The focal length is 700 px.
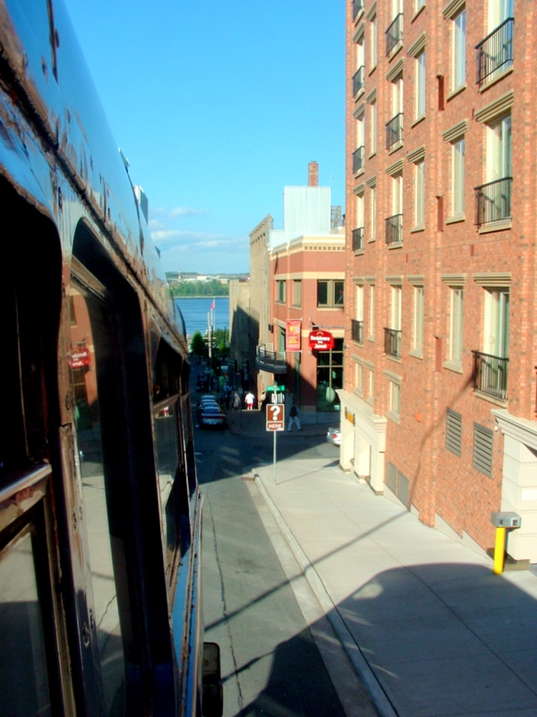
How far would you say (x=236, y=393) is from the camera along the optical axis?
154ft

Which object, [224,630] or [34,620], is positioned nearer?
[34,620]

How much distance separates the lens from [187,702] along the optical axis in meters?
2.91

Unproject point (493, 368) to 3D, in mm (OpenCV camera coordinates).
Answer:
(4289, 193, 13336)

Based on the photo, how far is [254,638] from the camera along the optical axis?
33.7 feet

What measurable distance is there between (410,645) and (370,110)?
59.0 feet

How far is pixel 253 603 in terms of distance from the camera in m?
11.7

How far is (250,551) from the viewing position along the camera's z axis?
14.9 m

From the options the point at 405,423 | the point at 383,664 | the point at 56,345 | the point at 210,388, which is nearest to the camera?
the point at 56,345

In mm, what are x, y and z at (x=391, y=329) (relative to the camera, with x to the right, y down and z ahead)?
(3614, -850, 20531)

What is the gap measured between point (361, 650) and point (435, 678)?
123 cm

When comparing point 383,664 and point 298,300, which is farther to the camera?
point 298,300

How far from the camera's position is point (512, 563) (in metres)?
13.0

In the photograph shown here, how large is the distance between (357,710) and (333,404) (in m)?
30.4

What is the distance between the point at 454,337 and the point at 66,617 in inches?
599

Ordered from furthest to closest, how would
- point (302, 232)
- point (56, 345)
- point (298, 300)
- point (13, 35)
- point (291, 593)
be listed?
point (302, 232), point (298, 300), point (291, 593), point (56, 345), point (13, 35)

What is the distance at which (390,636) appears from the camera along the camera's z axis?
10531 millimetres

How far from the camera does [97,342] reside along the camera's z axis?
6.66 ft

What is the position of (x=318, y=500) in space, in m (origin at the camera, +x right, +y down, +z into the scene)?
(1.50, 4.25, 21.05)

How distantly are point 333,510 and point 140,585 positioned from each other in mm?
17745

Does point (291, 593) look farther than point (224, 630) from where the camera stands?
Yes

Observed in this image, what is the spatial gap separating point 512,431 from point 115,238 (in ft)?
37.6

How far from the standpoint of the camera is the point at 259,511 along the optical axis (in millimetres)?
19219
